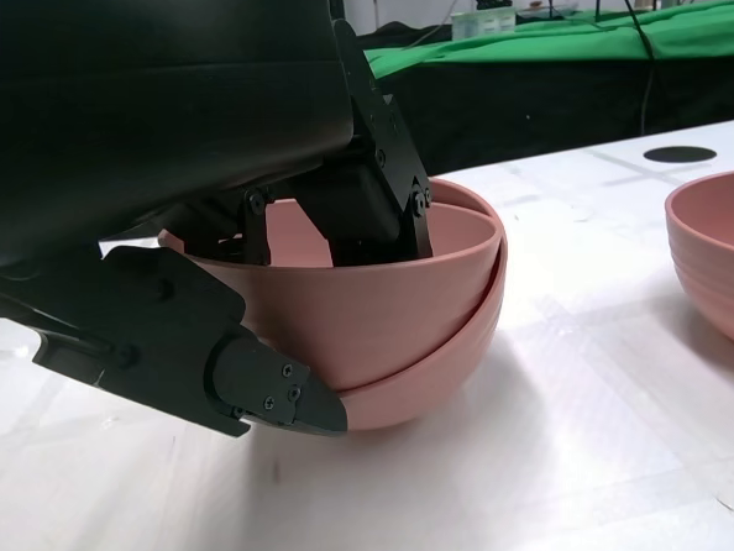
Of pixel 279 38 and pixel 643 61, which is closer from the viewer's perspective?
pixel 279 38

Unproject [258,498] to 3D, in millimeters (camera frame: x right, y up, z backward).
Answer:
(-40, -82, -179)

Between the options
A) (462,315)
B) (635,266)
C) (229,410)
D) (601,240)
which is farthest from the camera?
(601,240)

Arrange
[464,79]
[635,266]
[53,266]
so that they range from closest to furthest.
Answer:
[53,266] → [635,266] → [464,79]

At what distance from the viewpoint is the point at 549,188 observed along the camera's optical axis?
1.438ft

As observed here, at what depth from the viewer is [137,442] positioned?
0.215 metres

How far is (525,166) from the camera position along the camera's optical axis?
20.29 inches

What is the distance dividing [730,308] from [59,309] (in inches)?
8.47

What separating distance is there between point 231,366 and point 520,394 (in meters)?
0.145

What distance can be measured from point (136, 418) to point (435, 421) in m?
0.142

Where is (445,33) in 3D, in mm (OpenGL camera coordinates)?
(158, 488, -983)

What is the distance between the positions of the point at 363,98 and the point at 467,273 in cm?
5.9

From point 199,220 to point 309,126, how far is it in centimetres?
6.5

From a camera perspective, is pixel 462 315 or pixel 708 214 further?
pixel 708 214

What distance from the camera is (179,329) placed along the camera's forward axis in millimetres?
91

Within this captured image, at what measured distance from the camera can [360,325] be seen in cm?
12.9

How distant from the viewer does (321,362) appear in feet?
0.442

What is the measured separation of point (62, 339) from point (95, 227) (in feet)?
0.089

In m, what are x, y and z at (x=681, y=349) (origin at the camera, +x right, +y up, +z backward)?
(0.140, -0.033, -0.218)

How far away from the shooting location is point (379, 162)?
0.373 ft

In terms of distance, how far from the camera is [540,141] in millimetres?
797

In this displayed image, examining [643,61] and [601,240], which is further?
[643,61]

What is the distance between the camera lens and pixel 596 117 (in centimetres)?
79.5
